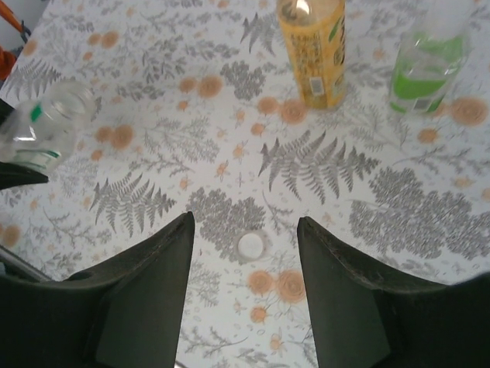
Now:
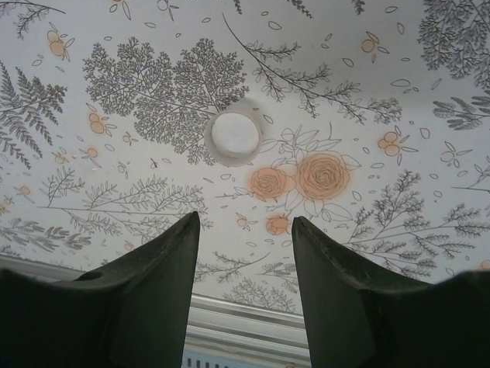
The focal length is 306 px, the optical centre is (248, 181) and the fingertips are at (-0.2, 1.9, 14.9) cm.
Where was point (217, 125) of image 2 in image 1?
[243, 239]
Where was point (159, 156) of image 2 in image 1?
[205, 249]
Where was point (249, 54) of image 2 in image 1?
[269, 209]
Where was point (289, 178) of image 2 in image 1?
[273, 281]
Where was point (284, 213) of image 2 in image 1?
[264, 306]
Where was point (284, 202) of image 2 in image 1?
[266, 297]
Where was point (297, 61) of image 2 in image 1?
[291, 218]
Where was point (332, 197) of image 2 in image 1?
[296, 302]
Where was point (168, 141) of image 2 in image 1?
[214, 242]
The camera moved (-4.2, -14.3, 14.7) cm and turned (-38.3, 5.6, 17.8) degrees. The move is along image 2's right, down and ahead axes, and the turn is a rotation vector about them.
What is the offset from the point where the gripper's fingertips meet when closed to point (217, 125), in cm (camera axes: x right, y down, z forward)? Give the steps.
Same point in image 1: (243, 239)
Lens distortion: small
Corrected for the turn = (243, 239) rotated by (38.3, -5.6, -17.8) degrees = (195, 29)
Disparity in y = 29 - 125 = -96 px
Pixels from centre = 29 - 181 = -152 px
Depth = (focal length * move down - pixels from centre * move ahead) / disparity = (306 * (-14.3) - (-152) * 14.7) / (-96) = (-4375.8 - (-2234.4)) / (-96) = -2141.4 / (-96) = 22.3 cm
Right of the camera = (x - centre x) * depth / focal length = (217 - 248) * 22.3 / 306 = -2.3 cm
Down from the camera = (y - centre y) * depth / focal length = (125 - 181) * 22.3 / 306 = -4.1 cm
Offset = (right, down, depth) - fingertips = (-2.3, -4.1, 22.3) - (-0.2, 1.9, 14.9) = (-2.1, -6.0, 7.4) cm
Would closing now pinch that exact spot? no
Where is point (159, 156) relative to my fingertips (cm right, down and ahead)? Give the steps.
Same point in image 1: (205, 249)
Lens distortion: small
Corrected for the turn = (205, 249) rotated by (38.3, -5.6, -17.8) degrees = (160, 53)
Disparity in y = 53 - 156 = -103 px
Pixels from centre = 53 - 181 = -128 px
Depth = (focal length * move down - pixels from centre * move ahead) / disparity = (306 * (-14.3) - (-128) * 14.7) / (-103) = (-4375.8 - (-1881.6)) / (-103) = -2494.2 / (-103) = 24.2 cm
Right of the camera = (x - centre x) * depth / focal length = (159 - 248) * 24.2 / 306 = -7.0 cm
Down from the camera = (y - centre y) * depth / focal length = (156 - 181) * 24.2 / 306 = -2.0 cm
Offset = (right, down, depth) - fingertips = (-7.0, -2.0, 24.2) - (-0.2, 1.9, 14.9) = (-6.8, -3.9, 9.3) cm
Would closing now pinch that exact spot? no
